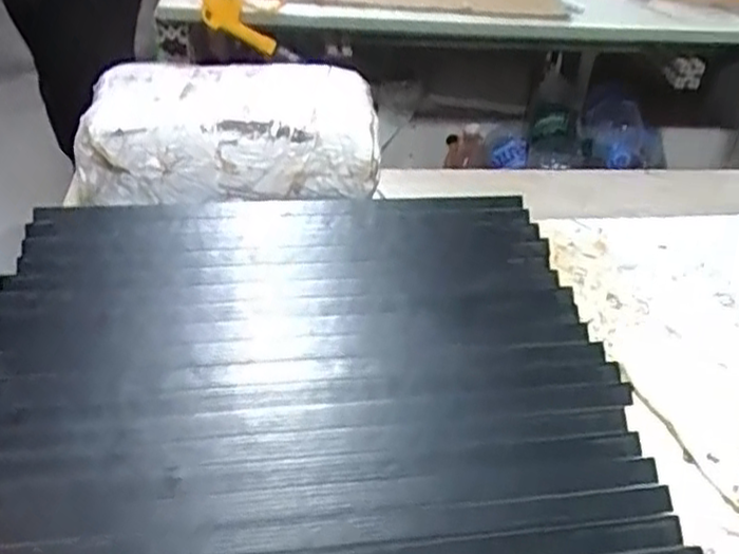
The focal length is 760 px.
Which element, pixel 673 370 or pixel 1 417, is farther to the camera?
pixel 673 370

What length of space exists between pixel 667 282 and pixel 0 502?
53.5 centimetres

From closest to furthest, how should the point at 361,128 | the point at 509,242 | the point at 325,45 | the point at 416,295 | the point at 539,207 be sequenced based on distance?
the point at 416,295 < the point at 509,242 < the point at 361,128 < the point at 539,207 < the point at 325,45

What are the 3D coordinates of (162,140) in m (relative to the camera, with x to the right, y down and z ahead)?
(-0.175, -0.115, 0.641)

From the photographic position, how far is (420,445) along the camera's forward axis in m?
0.431

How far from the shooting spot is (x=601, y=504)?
0.403m

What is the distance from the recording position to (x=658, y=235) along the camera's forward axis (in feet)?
2.291

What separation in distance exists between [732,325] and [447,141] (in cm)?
162.6

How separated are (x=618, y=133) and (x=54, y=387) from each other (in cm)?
160.0

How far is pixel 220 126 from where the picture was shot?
2.114ft

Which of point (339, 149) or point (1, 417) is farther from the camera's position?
point (339, 149)

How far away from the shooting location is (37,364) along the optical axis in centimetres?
48.8

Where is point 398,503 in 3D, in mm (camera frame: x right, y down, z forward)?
(15, 118, 395)

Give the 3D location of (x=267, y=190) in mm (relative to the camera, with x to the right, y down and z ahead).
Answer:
(-90, -76, 676)

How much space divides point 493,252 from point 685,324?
0.163 meters

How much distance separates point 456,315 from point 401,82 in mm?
1664

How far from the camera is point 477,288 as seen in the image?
566 millimetres

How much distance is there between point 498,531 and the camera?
1.262 feet

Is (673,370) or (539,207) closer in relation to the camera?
(673,370)

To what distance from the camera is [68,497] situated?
398 millimetres

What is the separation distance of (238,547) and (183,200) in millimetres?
371

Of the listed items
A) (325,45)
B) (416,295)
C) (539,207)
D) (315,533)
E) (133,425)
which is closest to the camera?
(315,533)

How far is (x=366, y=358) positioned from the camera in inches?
19.33
